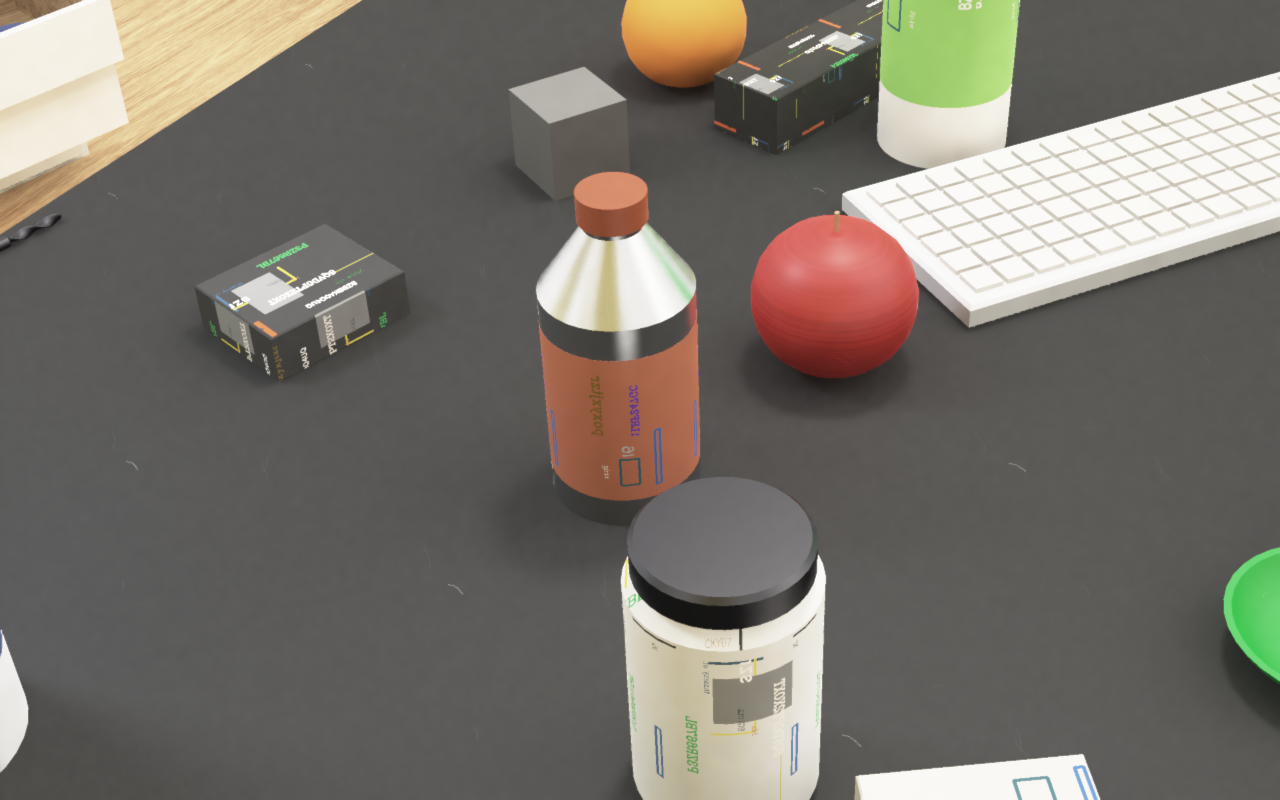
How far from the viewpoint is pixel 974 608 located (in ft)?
2.40

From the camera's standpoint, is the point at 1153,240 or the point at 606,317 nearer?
the point at 606,317

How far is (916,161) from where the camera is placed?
1.02 meters

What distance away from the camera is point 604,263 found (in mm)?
715

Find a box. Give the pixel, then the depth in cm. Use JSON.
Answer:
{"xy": [803, 79], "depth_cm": 103.2}

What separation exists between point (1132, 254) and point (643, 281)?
323 mm

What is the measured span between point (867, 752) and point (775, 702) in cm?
9.1

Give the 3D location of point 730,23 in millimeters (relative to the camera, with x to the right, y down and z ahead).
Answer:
(55, -230, 1071)

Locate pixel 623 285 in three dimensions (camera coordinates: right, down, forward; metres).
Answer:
(-0.007, -0.047, 0.715)

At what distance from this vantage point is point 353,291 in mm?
890

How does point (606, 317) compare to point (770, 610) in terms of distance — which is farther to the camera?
point (606, 317)

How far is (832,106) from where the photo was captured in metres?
1.06

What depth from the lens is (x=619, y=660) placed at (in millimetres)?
715

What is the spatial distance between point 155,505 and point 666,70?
1.450 ft

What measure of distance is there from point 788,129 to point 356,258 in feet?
0.91

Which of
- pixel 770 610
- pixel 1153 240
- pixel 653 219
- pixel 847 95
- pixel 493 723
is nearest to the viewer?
pixel 770 610

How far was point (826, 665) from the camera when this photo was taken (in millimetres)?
708

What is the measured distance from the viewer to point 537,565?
76.2 cm
